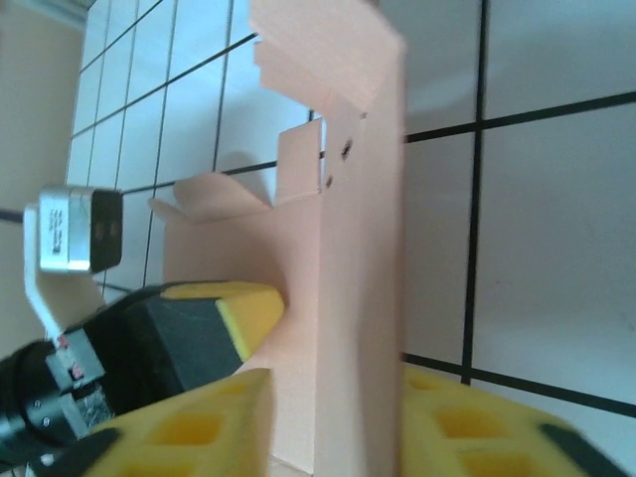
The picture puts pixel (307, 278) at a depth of 8.6 inches.
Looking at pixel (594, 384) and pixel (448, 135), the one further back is pixel (448, 135).
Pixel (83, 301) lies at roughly 7.8 inches from the camera.
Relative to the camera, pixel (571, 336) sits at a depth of 5.2 inches.
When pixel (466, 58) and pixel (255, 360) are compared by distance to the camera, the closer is pixel (466, 58).
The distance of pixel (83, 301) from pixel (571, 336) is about 8.5 inches.
